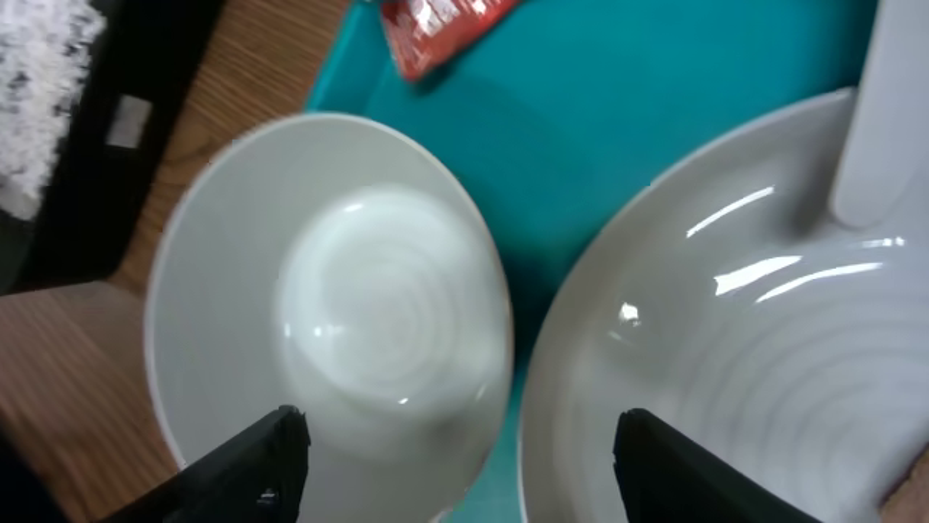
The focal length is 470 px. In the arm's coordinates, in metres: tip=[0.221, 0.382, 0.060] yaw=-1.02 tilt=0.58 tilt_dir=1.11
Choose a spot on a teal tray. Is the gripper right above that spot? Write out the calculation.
Teal tray: pixel (604, 82)
Spot straight below the gripper: (506, 392)
Offset right in the image ≈ 0.027 m
Offset up in the image ≈ 0.095 m
Image right, in the arm's axes = (cos(yaw), sin(yaw)) = (cos(-1.02), sin(-1.02)) = (0.523, -0.852)
Image up, in the arm's axes = (-sin(yaw), cos(yaw)) = (0.852, 0.523)
Move = offset right × image right + offset up × image up = 0.027 × (0.523, -0.852) + 0.095 × (0.852, 0.523) = (0.095, 0.027) m
Goal = tip + move = (0.221, 0.382) + (0.095, 0.027) = (0.316, 0.409) m
Distance to move = √(0.095² + 0.027²) = 0.099 m
Lined up (within 0.02 m)? 0.099 ≥ 0.02, so no
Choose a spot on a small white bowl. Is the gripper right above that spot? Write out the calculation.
Small white bowl: pixel (327, 311)
Spot straight below the gripper: (506, 392)
Offset right in the image ≈ -0.075 m
Offset up in the image ≈ 0.020 m
Image right, in the arm's axes = (cos(yaw), sin(yaw)) = (cos(-1.02), sin(-1.02)) = (0.523, -0.852)
Image up, in the arm's axes = (-sin(yaw), cos(yaw)) = (0.852, 0.523)
Move = offset right × image right + offset up × image up = -0.075 × (0.523, -0.852) + 0.020 × (0.852, 0.523) = (-0.022, 0.074) m
Goal = tip + move = (0.221, 0.382) + (-0.022, 0.074) = (0.199, 0.456) m
Distance to move = √((-0.022)² + 0.074²) = 0.077 m
Lined up (within 0.02 m)? 0.077 ≥ 0.02, so no
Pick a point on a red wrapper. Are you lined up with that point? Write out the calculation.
Red wrapper: pixel (433, 28)
Spot straight below the gripper: (506, 392)
Offset right in the image ≈ -0.027 m
Offset up in the image ≈ 0.115 m
Image right, in the arm's axes = (cos(yaw), sin(yaw)) = (cos(-1.02), sin(-1.02)) = (0.523, -0.852)
Image up, in the arm's axes = (-sin(yaw), cos(yaw)) = (0.852, 0.523)
Move = offset right × image right + offset up × image up = -0.027 × (0.523, -0.852) + 0.115 × (0.852, 0.523) = (0.084, 0.083) m
Goal = tip + move = (0.221, 0.382) + (0.084, 0.083) = (0.305, 0.465) m
Distance to move = √(0.084² + 0.083²) = 0.118 m
Lined up (within 0.02 m)? 0.118 ≥ 0.02, so no
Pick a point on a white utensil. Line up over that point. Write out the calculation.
White utensil: pixel (889, 135)
Spot straight below the gripper: (506, 392)
Offset right in the image ≈ 0.086 m
Offset up in the image ≈ 0.062 m
Image right, in the arm's axes = (cos(yaw), sin(yaw)) = (cos(-1.02), sin(-1.02)) = (0.523, -0.852)
Image up, in the arm's axes = (-sin(yaw), cos(yaw)) = (0.852, 0.523)
Move = offset right × image right + offset up × image up = 0.086 × (0.523, -0.852) + 0.062 × (0.852, 0.523) = (0.098, -0.041) m
Goal = tip + move = (0.221, 0.382) + (0.098, -0.041) = (0.319, 0.341) m
Distance to move = √(0.098² + (-0.041)²) = 0.106 m
Lined up before the move (within 0.02 m)? 0.106 ≥ 0.02, so no
